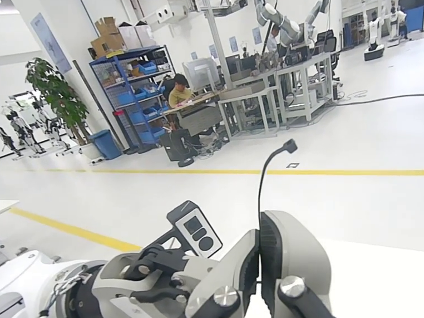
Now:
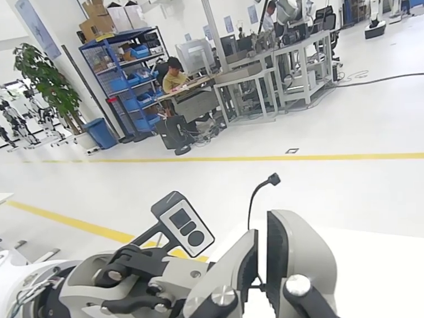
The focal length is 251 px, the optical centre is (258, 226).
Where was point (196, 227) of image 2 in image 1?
[206, 233]
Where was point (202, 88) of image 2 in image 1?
[206, 103]
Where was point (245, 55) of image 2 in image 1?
[249, 74]
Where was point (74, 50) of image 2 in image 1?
[85, 66]
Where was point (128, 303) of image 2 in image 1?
[154, 294]
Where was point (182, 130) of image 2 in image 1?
[186, 142]
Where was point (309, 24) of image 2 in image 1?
[311, 47]
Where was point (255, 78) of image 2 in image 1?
[258, 96]
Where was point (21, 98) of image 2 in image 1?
[30, 109]
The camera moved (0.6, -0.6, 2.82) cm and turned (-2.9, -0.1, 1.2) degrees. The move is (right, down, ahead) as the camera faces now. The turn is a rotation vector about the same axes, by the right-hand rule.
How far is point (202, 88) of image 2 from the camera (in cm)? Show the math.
Match in image 1: (206, 103)
Lens distortion: small
Corrected for the turn = (206, 103) rotated by (2.9, 0.1, -1.2) degrees = (202, 88)
Disparity in x = 202 - 202 = 0 px, too small to triangulate
Depth: about 393.1 cm
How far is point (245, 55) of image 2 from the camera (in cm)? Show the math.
Match in image 1: (249, 74)
Lens distortion: small
Corrected for the turn = (249, 74) rotated by (2.9, 0.1, -1.2) degrees = (246, 56)
Disparity in x = 246 - 245 = 1 px, too small to triangulate
Depth: about 388.3 cm
